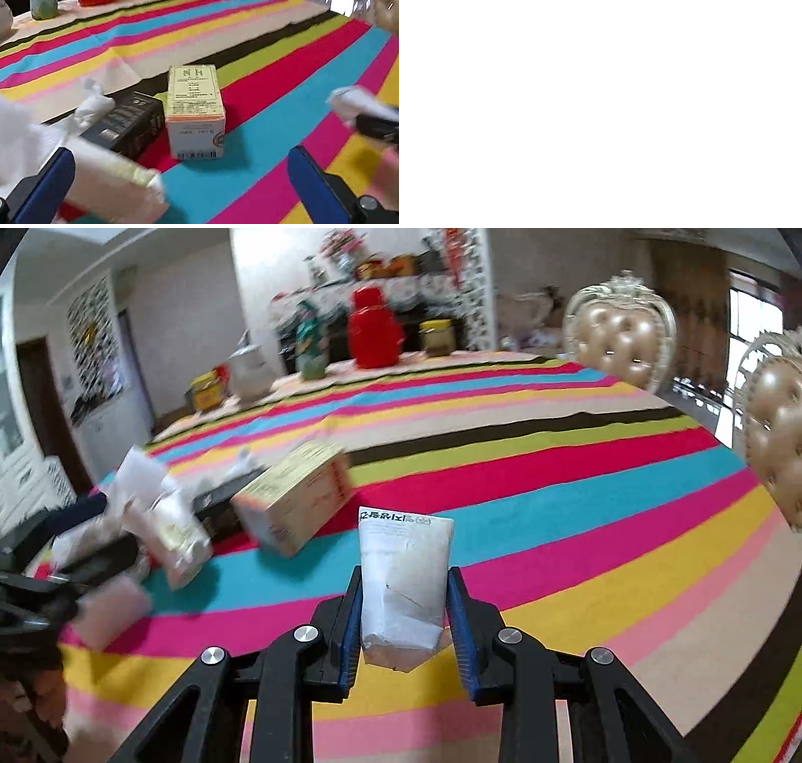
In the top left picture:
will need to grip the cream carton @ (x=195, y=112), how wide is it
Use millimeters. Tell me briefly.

52 millimetres wide.

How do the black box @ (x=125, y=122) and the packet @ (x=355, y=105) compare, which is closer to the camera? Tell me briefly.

Going with the packet.

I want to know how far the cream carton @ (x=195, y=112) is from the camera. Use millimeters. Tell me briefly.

Roughly 225 millimetres.

